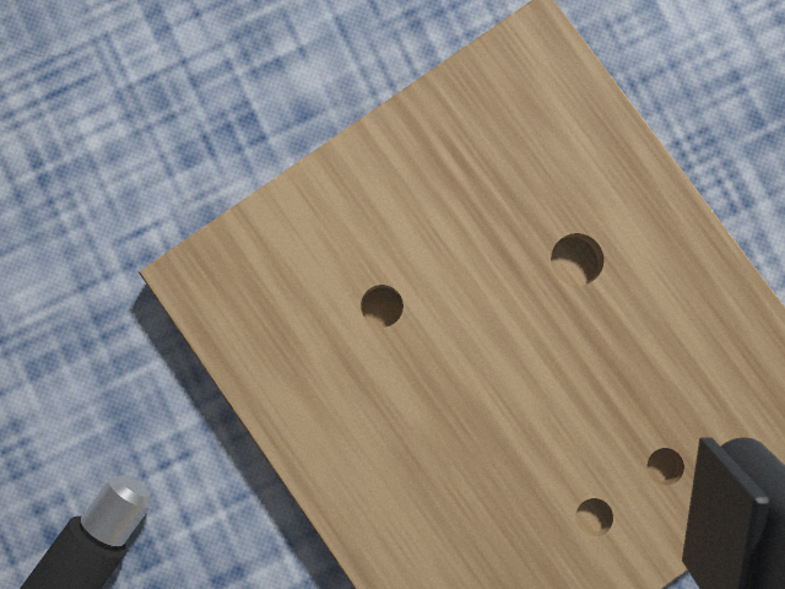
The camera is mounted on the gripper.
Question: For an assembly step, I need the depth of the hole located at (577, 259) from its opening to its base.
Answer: 6 mm

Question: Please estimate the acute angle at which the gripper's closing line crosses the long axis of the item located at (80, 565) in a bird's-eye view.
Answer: 55°

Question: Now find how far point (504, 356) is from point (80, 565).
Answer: 106 mm

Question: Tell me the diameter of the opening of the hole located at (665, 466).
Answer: 9 mm

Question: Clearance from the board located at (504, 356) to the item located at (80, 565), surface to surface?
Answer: 27 mm

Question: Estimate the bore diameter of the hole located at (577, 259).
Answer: 13 mm

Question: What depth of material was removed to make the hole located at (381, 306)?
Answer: 7 mm

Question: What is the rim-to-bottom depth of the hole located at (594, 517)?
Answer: 4 mm

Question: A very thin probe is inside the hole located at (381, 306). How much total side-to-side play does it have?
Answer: 10 mm

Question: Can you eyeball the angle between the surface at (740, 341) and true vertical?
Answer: 90°

